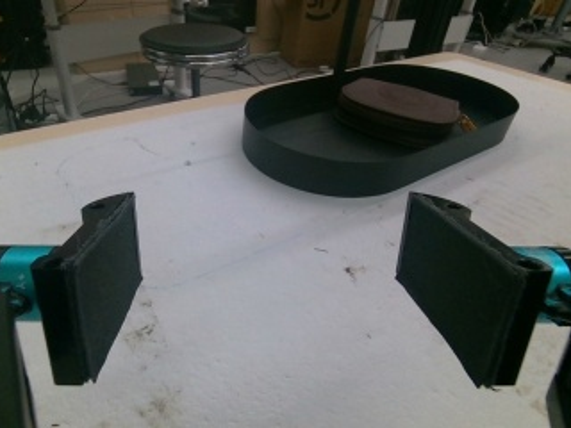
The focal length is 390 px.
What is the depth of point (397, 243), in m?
0.246
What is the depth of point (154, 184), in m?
0.289
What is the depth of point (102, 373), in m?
0.170
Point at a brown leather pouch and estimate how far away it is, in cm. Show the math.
Pixel: (402, 115)
Endpoints: (338, 101), (453, 125)
Size in pixels = sqrt((453 - 338)^2 + (125 - 101)^2) = 117 px
Actual size ≈ 10.3 cm
Depth = focal length * actual size / size in pixels = 390 * 10.3 / 117 = 34.3 cm
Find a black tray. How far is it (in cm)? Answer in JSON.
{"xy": [291, 159], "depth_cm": 27.9}
